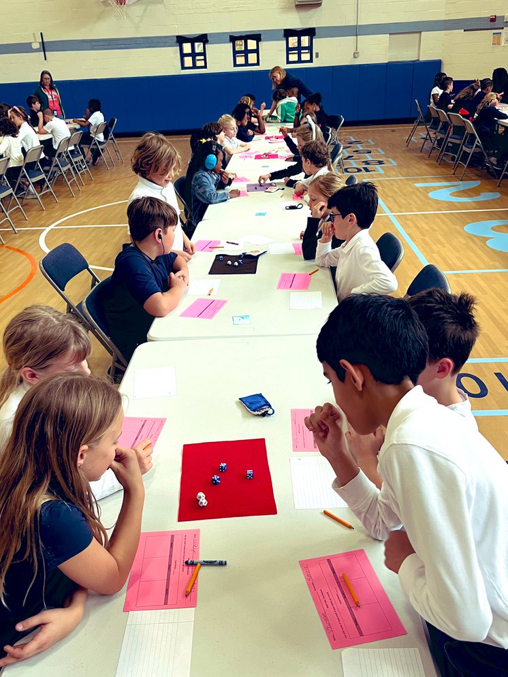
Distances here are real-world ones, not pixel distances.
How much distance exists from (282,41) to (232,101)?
65.2 inches

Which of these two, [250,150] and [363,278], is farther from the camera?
[250,150]

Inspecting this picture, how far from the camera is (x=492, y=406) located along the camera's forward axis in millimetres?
3534

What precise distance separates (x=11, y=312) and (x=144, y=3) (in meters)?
10.6

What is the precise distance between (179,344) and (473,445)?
1731mm

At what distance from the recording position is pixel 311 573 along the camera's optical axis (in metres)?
1.48

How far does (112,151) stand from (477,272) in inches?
387

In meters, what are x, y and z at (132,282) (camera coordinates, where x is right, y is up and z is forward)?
(-0.61, 0.28, 2.98)

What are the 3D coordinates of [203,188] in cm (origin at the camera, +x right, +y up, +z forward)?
(-43, 128, 511)

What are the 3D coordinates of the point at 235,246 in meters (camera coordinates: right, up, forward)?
(-0.13, 0.61, 4.00)

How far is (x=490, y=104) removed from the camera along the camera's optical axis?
29.8 ft

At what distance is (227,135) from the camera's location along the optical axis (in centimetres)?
766

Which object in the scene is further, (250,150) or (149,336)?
(250,150)

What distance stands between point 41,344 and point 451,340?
1.30 metres

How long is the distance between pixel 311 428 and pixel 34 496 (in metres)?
0.70

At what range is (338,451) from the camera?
60.5 inches

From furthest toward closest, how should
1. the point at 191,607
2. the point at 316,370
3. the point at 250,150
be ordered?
the point at 250,150
the point at 316,370
the point at 191,607

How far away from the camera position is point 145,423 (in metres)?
2.10

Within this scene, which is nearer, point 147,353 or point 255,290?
point 147,353

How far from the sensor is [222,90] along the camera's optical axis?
13852mm

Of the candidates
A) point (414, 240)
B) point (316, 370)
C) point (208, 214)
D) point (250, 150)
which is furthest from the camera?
point (250, 150)

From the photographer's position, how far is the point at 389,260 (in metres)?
3.44

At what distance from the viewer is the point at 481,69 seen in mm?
13172
